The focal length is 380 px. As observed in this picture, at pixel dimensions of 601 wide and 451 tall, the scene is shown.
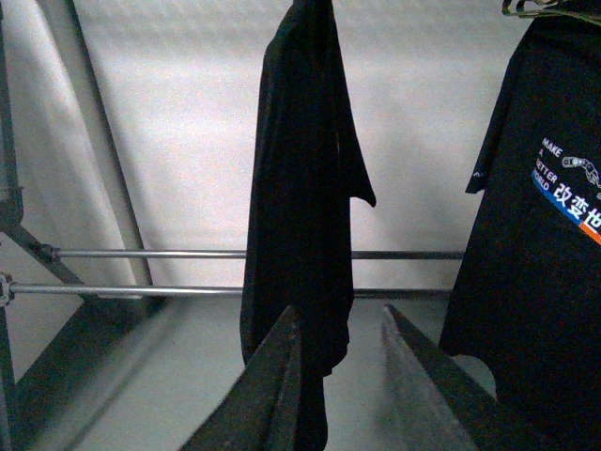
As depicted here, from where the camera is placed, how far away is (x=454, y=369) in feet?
0.236

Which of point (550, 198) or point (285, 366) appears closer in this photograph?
point (285, 366)

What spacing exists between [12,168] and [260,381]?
1.140 metres

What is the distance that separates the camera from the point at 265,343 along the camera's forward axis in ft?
0.263

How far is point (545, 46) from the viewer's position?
1.984 ft

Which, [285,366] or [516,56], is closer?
[285,366]

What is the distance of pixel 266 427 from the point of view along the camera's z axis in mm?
61

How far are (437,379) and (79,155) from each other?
142.6 centimetres

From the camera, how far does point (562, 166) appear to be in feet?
2.021

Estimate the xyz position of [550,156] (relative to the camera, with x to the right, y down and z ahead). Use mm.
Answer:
(428, -126, 634)

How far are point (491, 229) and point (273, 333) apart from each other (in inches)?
31.90

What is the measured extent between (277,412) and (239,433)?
0.010m

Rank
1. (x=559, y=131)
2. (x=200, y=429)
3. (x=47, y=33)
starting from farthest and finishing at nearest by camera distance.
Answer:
(x=47, y=33) > (x=559, y=131) > (x=200, y=429)

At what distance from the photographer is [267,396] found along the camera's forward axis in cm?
6.7

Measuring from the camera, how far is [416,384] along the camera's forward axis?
72 millimetres

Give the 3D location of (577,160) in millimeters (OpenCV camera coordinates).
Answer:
(438, -111, 585)

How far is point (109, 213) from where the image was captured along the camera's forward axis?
4.422 feet
